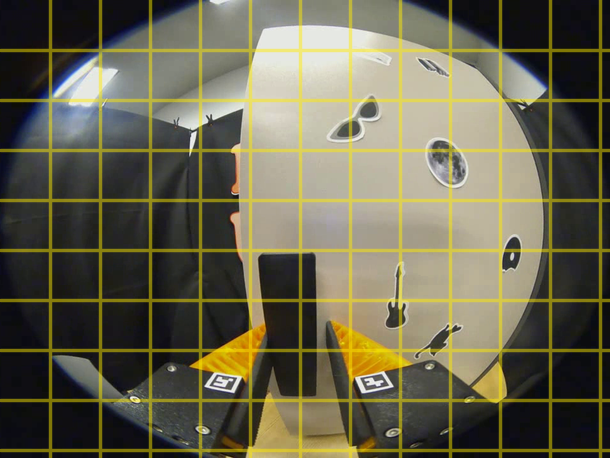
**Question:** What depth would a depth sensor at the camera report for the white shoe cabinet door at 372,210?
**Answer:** 13.6 cm

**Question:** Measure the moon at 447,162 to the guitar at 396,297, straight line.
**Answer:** 12.4 cm

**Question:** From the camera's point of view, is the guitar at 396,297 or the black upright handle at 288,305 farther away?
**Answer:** the guitar

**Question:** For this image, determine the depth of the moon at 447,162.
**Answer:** 12.4 cm

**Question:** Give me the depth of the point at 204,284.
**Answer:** 98.1 cm

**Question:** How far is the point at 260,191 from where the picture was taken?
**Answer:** 14.5 cm

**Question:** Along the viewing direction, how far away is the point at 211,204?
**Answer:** 96.9 cm

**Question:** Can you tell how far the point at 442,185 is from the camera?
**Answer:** 12.7 cm

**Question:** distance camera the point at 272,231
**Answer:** 14.5 cm

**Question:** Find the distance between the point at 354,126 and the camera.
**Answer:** 13.3 cm

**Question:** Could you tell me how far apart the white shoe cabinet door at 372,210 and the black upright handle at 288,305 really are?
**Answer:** 8.8 cm

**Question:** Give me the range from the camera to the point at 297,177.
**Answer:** 14.1 cm

